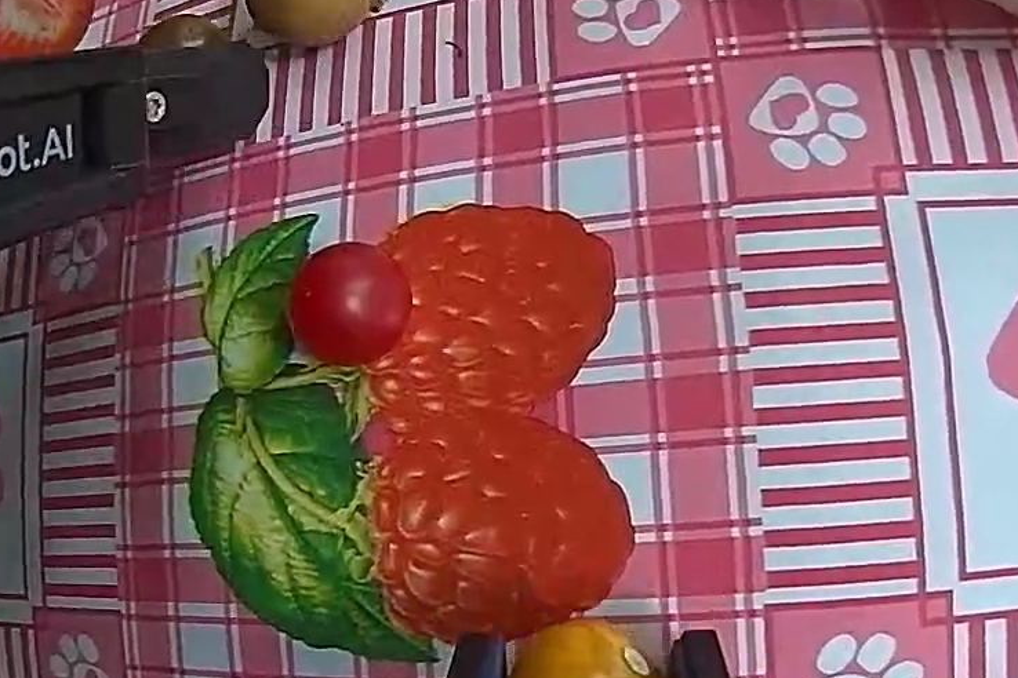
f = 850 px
1. Would the horizontal pixel coordinate of the centre be larger than that of the red tomato at [353, 294]?
1: no
2: yes
2: yes
2. If the camera turned away from the red tomato at [353, 294] by mistake, from which edge of the view would the red tomato at [353, 294] leave, right or left?
1: right
2: left
2: left
